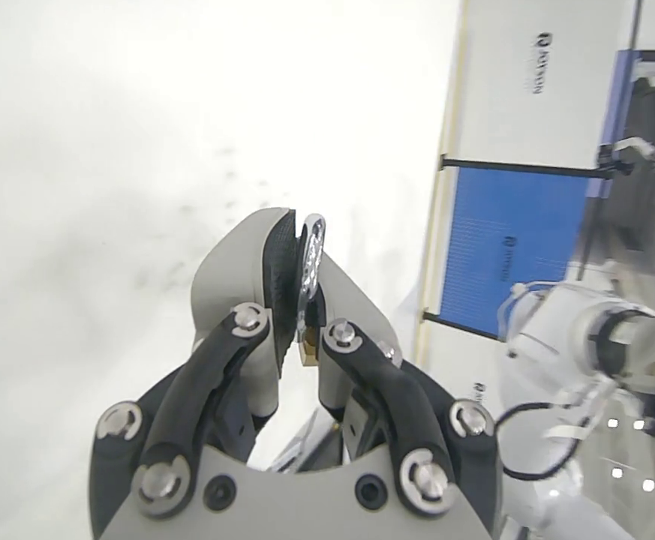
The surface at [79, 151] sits thirteen centimetres from the camera.
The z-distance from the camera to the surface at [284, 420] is thirty-six centimetres.
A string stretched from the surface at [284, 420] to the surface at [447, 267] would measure three hundred twenty-six centimetres.
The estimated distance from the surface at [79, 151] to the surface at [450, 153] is three hundred seventeen centimetres.
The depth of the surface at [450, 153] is two hundred ninety-five centimetres.
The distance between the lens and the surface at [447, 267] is three hundred forty-one centimetres.
